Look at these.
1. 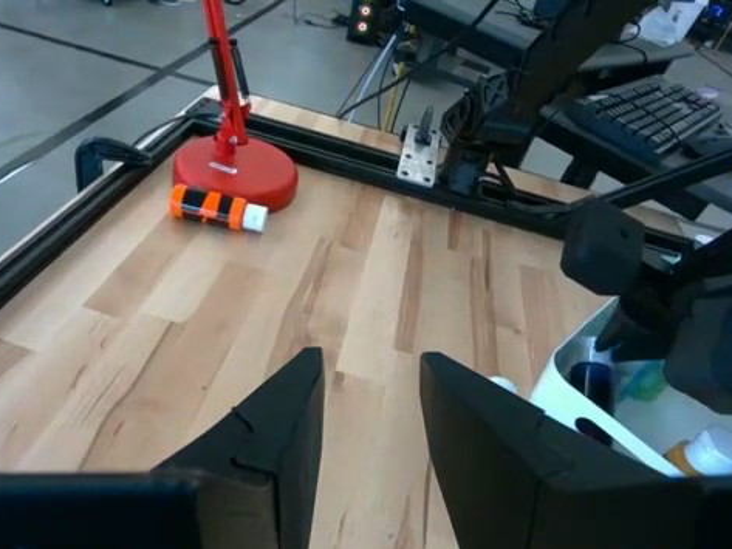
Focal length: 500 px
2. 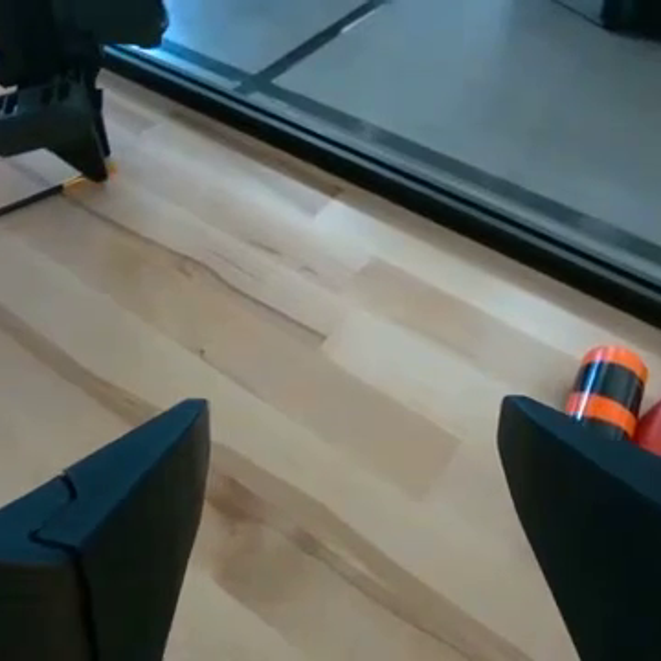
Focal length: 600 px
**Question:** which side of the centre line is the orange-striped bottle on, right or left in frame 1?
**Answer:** Left.

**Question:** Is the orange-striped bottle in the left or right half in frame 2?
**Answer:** Right.

